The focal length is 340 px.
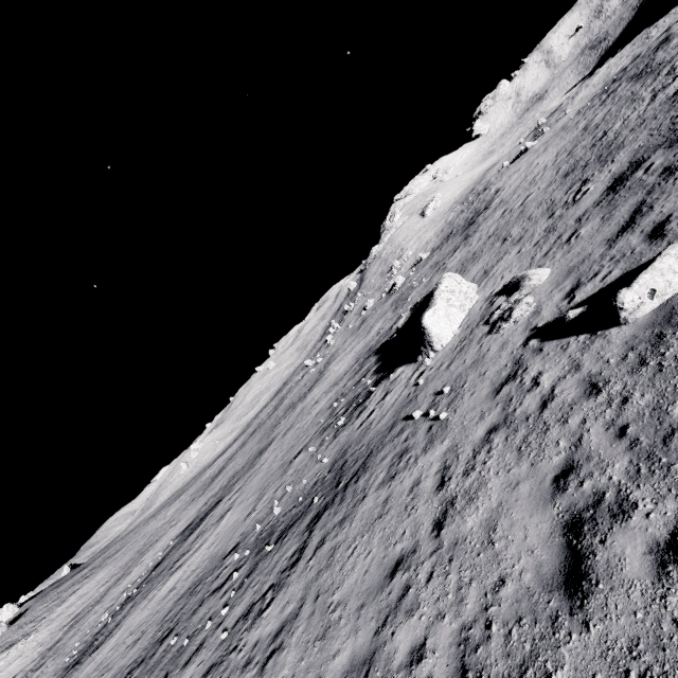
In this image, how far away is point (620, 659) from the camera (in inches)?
151

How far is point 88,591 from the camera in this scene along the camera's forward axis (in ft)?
146

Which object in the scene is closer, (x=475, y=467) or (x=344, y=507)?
(x=475, y=467)

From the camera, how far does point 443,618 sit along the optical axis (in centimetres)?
588

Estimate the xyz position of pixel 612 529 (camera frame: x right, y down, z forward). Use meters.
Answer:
(3.98, 2.76, 4.93)

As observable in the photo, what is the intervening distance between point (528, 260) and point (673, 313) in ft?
36.1

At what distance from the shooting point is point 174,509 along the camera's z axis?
5156 cm

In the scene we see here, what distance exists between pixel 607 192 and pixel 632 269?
31.1 feet

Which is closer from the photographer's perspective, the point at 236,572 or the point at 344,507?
the point at 344,507

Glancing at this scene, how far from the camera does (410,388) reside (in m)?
15.8

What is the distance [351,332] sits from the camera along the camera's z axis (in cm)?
5916

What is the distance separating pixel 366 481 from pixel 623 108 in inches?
1297

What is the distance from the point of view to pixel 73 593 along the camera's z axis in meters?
48.8

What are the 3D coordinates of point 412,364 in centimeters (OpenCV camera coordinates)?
(400, 141, 1842)

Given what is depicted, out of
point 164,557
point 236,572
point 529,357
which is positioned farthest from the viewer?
point 164,557

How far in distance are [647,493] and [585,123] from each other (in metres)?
41.3

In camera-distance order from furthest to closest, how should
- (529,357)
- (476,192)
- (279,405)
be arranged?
(476,192) → (279,405) → (529,357)

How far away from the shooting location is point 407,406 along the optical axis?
1438cm

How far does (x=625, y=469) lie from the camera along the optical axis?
214 inches

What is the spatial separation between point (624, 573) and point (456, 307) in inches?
563

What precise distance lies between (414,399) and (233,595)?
10390 mm

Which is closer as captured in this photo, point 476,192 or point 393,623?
point 393,623

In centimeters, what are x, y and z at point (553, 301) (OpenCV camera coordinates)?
(730, -128, 1153)
